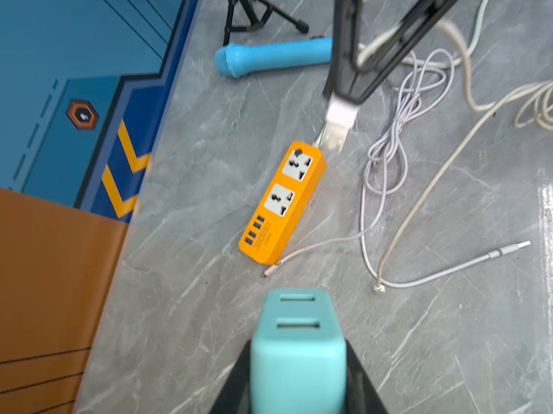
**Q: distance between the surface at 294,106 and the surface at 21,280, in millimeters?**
Somewhere around 448 mm.

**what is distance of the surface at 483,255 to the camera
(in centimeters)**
The depth is 26 cm.

